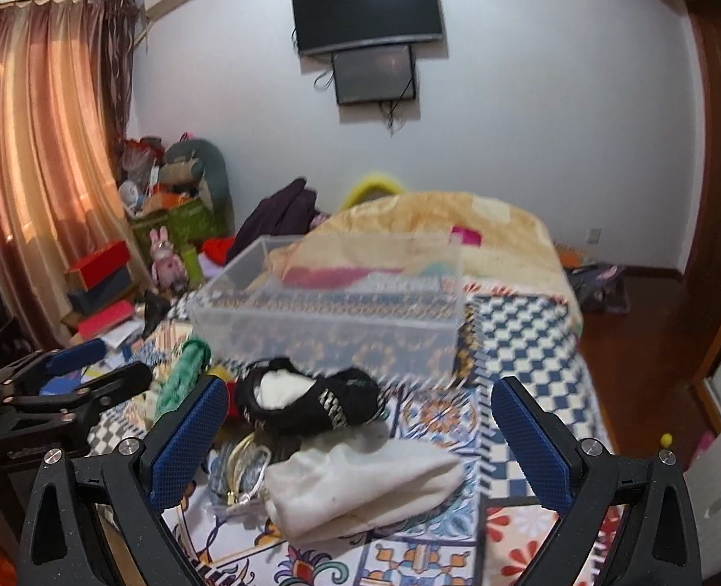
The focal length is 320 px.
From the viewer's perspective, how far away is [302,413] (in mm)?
162

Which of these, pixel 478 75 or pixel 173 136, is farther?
pixel 173 136

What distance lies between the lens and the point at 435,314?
13.41 inches

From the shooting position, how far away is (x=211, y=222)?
1.699m

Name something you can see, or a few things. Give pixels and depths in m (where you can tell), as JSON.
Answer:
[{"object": "heaped yellow blanket", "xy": [444, 226]}, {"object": "clear plastic box", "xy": [326, 312]}, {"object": "curtain", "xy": [35, 159]}, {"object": "folded white cloth", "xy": [367, 486], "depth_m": 0.144}]

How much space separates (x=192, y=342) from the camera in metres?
0.249

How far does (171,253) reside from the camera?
106.0 centimetres

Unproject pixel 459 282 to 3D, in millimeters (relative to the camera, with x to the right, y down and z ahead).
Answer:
(83, -9, 256)

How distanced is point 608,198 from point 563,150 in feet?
1.358

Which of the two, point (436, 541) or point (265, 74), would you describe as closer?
point (436, 541)

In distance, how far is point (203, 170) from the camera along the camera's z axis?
5.225 feet

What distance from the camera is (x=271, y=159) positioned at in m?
1.648

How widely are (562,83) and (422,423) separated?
175.6 cm

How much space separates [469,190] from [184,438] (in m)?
1.689

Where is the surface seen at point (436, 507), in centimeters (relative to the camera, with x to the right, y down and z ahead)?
(5.0, 14.0, 16.8)

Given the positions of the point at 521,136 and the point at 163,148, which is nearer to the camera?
the point at 521,136

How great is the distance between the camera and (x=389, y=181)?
1.591 m

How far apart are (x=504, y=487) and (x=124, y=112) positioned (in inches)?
100.23
